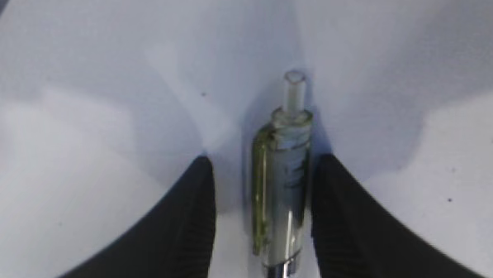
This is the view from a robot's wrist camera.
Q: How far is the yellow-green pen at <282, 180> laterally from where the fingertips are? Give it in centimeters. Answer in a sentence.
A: That's 0.5 cm to the right.
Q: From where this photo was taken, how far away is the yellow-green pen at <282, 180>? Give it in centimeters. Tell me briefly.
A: Estimated at 10.9 cm.
